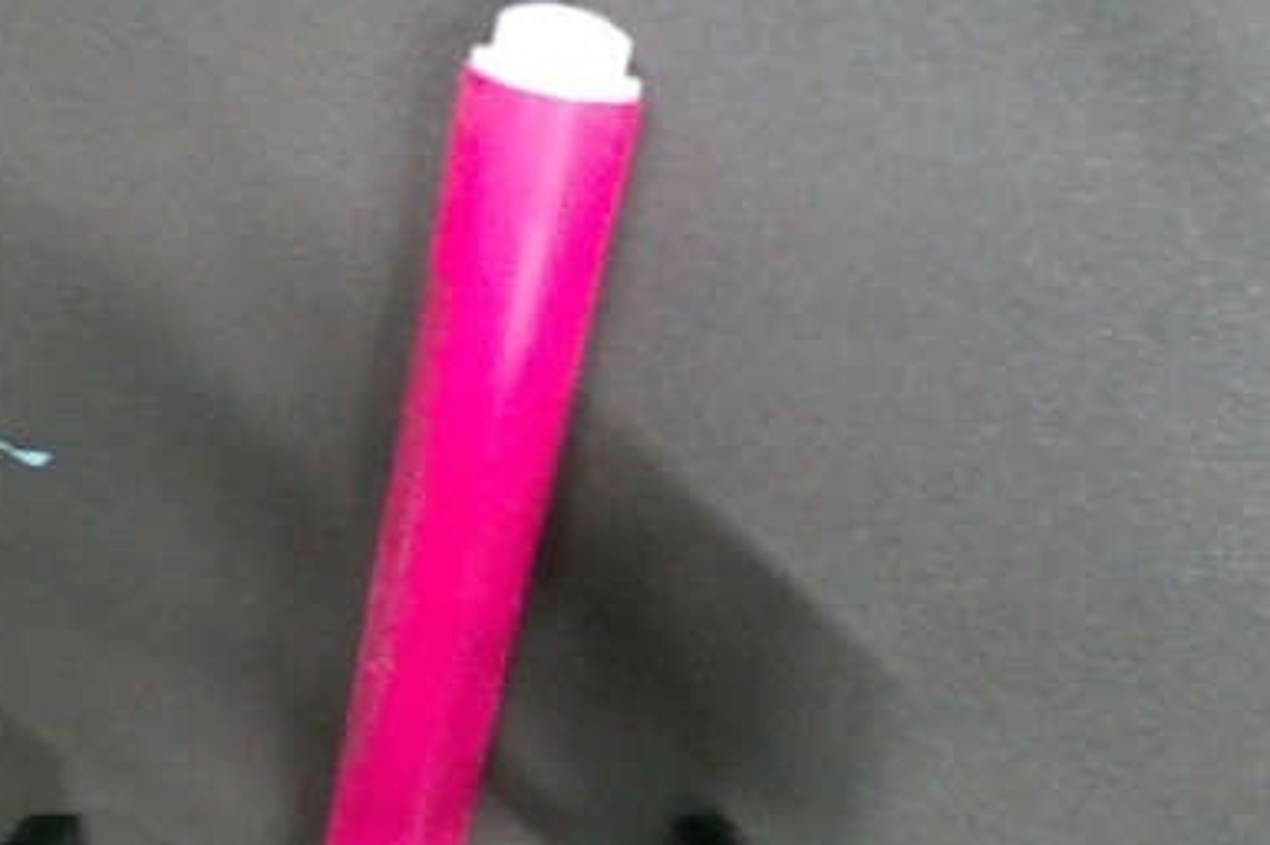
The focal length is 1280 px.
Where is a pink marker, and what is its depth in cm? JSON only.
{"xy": [552, 103], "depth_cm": 10.5}
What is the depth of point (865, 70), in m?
0.12
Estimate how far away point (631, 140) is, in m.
0.12
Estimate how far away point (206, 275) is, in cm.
13.1
